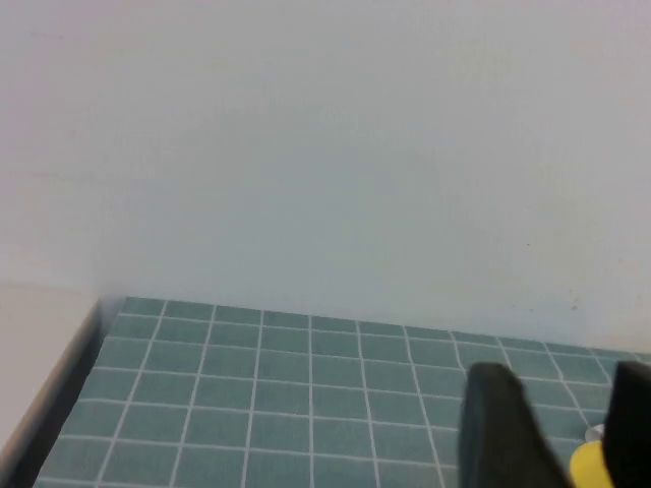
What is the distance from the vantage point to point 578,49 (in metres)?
0.508

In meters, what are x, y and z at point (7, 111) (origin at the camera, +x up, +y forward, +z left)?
(0.118, 0.525, 0.269)

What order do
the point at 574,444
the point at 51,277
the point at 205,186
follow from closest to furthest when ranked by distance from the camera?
the point at 574,444, the point at 205,186, the point at 51,277

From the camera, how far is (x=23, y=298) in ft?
1.961

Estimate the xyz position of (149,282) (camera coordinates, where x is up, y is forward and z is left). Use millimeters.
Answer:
(-31, 611, 176)

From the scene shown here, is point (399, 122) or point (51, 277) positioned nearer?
point (399, 122)

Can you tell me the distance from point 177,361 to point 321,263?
164 mm

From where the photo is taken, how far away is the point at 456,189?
566mm

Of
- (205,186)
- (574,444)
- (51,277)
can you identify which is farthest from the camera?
(51,277)

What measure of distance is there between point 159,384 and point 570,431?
34.3 cm

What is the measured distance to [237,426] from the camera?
47.7 centimetres

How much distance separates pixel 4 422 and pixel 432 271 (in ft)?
1.270

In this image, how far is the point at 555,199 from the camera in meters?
0.573

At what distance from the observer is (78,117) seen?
0.529 meters

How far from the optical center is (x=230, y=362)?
1.791 ft

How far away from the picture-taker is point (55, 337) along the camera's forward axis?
0.552 m

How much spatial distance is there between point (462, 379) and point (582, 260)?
170mm

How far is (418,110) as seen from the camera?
0.530m

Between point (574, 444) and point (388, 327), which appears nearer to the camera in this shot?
point (574, 444)

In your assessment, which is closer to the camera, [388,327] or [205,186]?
[205,186]

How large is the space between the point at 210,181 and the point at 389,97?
0.175 m

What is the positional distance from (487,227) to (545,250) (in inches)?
2.52

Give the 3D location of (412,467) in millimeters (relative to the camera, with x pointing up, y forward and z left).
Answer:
(-161, 462, -63)
